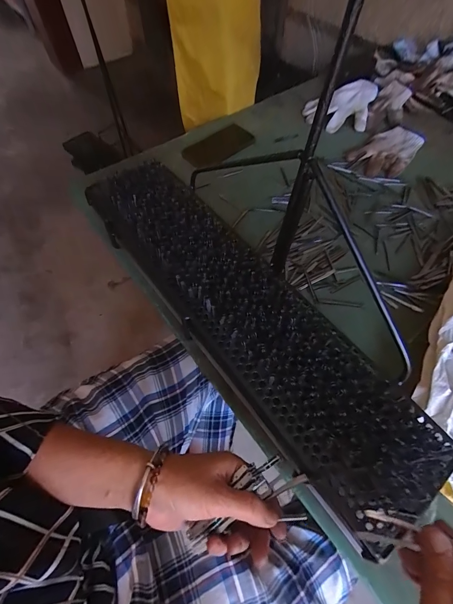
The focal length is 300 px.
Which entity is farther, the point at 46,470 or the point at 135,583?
the point at 135,583

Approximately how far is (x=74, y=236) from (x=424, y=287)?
1.461 m

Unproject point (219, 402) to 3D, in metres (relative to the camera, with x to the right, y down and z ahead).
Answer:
(-0.014, 0.186, 0.552)

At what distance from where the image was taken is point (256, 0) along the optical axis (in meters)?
0.595

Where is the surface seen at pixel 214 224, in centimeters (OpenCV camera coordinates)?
(-1.8, -11.6, 44.7)

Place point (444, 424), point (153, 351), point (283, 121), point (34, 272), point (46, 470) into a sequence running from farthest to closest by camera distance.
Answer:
1. point (34, 272)
2. point (283, 121)
3. point (153, 351)
4. point (444, 424)
5. point (46, 470)

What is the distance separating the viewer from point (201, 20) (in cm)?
52.8

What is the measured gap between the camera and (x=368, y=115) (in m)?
0.737

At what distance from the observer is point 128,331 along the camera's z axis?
3.589 ft

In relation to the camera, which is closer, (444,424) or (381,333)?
(444,424)

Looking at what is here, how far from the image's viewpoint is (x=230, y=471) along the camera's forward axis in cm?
27.3

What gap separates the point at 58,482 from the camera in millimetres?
257

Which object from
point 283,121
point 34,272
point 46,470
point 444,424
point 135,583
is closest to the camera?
point 46,470

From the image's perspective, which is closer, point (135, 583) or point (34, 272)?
point (135, 583)

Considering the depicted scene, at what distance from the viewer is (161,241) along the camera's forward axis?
16.49 inches

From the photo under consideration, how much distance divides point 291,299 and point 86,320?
1000 millimetres

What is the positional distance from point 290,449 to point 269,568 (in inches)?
7.23

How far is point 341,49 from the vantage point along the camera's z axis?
218mm

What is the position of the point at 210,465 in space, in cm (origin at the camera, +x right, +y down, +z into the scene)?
(-1.4, 14.6, 26.5)

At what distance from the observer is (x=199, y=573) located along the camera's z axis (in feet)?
1.101

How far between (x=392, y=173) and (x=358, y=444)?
1.872 ft

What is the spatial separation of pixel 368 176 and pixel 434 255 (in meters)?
0.223

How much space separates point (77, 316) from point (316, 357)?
1074 millimetres
